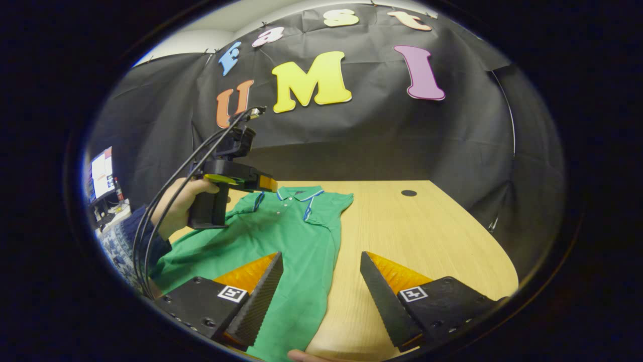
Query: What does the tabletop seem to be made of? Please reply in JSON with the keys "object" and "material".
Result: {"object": "tabletop", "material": "light wood or wood-look laminate"}
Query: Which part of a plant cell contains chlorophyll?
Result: The chloroplast
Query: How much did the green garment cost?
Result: I can't tell its price from the photo.
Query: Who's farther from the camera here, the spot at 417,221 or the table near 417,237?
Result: the spot at 417,221
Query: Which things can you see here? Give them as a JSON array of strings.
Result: ["green polo shirt", "table", "gripper jaws", "hand-held black device", "person's hand", "black cables", "colourful letters", "black curtain", "lit screen"]
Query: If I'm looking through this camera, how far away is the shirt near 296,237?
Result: roughly 32.2 cm
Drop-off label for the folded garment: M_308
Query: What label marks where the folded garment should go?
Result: M_308
